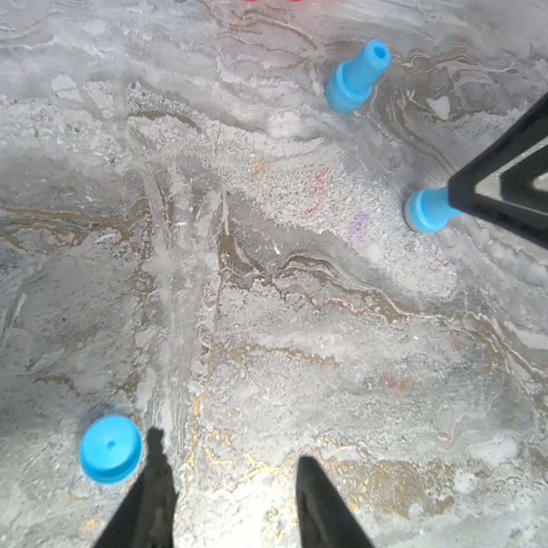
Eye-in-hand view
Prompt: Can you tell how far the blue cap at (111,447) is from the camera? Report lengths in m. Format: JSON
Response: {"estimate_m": 0.162}

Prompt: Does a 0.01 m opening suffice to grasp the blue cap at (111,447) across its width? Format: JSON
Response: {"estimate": false}

